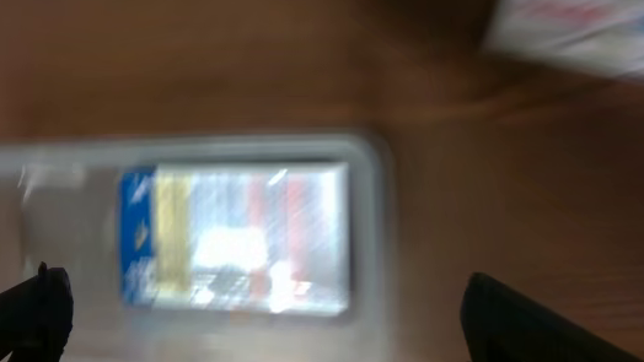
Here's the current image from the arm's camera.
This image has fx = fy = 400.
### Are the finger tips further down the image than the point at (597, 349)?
No.

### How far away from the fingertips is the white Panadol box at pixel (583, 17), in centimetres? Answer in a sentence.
From the fingertips, the distance to the white Panadol box comes to 28.9 cm.

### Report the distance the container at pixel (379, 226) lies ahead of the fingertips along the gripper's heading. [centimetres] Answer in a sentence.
The approach depth from the fingertips to the container is about 18.2 cm.

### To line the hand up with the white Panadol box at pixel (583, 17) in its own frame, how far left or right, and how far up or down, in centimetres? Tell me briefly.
Move 20.4 cm to the right and 4.7 cm up.

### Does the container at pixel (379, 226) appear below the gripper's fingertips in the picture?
No.

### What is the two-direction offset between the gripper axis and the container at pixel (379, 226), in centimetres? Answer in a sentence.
It's 8.5 cm to the right and 10.3 cm down in the gripper's frame.

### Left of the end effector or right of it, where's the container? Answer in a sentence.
With the gripper as reference, the container sits to the right.

